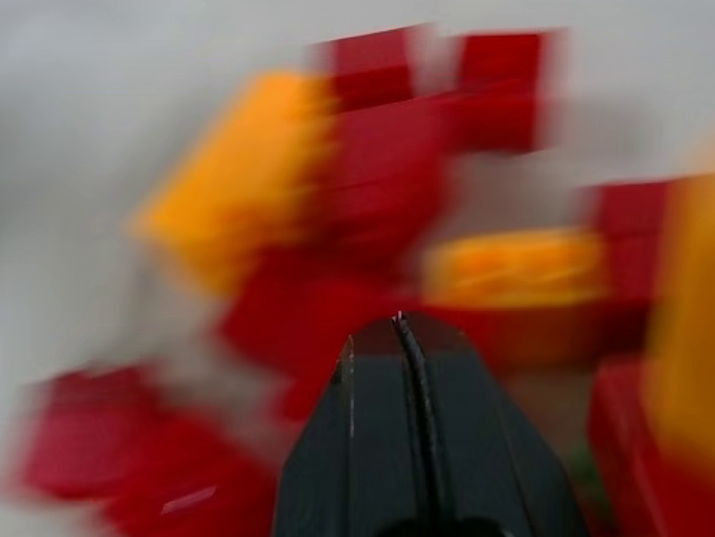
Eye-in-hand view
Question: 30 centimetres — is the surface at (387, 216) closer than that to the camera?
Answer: yep

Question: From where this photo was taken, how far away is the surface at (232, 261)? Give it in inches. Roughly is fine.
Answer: 5 inches

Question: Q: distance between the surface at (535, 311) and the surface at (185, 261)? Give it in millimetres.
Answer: 80 millimetres

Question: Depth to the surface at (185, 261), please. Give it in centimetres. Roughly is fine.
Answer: 14 centimetres

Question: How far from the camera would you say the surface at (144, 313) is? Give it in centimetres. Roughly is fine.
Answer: 16 centimetres

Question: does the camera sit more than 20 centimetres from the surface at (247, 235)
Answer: nope

